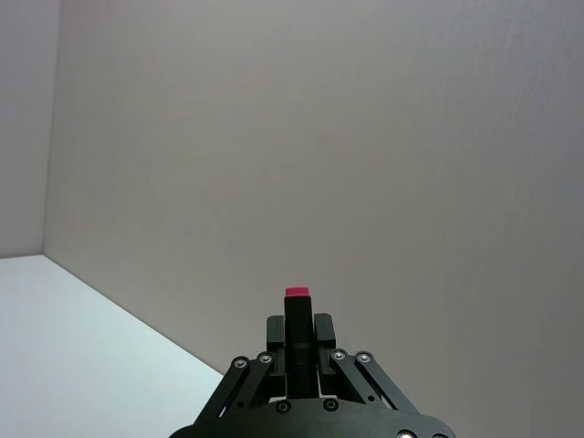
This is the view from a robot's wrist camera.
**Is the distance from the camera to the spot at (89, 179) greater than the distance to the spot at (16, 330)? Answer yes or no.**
yes

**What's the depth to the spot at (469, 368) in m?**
0.306 m

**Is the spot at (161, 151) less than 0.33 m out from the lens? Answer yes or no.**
no

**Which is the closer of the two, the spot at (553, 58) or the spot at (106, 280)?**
the spot at (553, 58)

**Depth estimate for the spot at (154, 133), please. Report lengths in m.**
0.503 m

